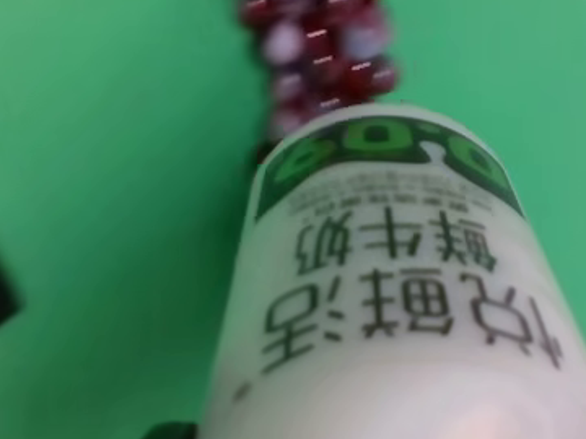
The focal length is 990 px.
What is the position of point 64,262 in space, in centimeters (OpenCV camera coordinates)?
(-8.4, 1.6, 37.3)

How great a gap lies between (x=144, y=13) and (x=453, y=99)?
16.0 cm

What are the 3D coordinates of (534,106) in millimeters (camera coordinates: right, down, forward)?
(126, -59, 510)

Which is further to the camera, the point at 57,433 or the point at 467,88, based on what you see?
the point at 467,88

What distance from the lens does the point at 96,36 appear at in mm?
384

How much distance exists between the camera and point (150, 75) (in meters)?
0.40

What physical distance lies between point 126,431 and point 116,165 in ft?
0.34

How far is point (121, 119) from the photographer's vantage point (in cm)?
38.8

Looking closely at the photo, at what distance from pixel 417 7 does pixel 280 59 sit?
98 millimetres

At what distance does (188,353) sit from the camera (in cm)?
40.3

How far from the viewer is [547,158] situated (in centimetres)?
51.6

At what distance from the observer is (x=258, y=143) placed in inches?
16.73

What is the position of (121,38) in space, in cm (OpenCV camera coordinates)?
(-6.6, -7.0, 39.0)

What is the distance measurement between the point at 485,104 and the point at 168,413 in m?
0.22

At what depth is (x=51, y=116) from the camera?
37.1 centimetres

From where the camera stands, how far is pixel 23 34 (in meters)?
0.37

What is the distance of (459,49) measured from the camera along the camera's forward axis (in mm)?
481

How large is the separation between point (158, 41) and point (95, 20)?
2.7 centimetres

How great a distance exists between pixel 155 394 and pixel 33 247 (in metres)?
0.08

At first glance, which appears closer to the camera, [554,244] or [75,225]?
[75,225]

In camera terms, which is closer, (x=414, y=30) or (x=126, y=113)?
(x=126, y=113)
